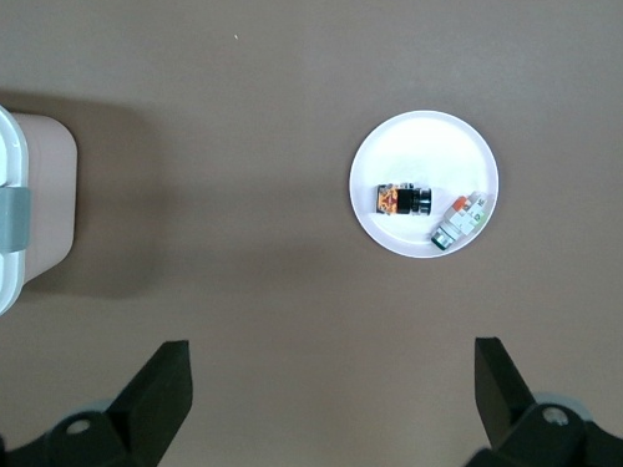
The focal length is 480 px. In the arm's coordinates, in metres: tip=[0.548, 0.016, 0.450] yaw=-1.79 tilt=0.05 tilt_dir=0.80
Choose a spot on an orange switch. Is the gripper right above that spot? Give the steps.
Orange switch: at (401, 199)
Going straight down, the gripper lands at: (367, 187)
Offset right in the picture ~ 0.043 m
Offset up in the picture ~ -0.013 m
Picture right, in the arm's axes = (cos(yaw), sin(yaw)) = (cos(-1.79), sin(-1.79)) = (-0.217, -0.976)
Picture up, in the arm's axes = (-sin(yaw), cos(yaw)) = (0.976, -0.217)
Move = offset right * picture right + offset up * picture up = 0.043 * (-0.217, -0.976) + (-0.013) * (0.976, -0.217) = (-0.022, -0.039) m
New position = tip + move = (0.548, 0.016) + (-0.022, -0.039) = (0.526, -0.023) m
Length of the move = sqrt((-0.022)**2 + (-0.039)**2) = 0.045 m
Lined up (within 0.02 m)? 0.045 >= 0.02, so no
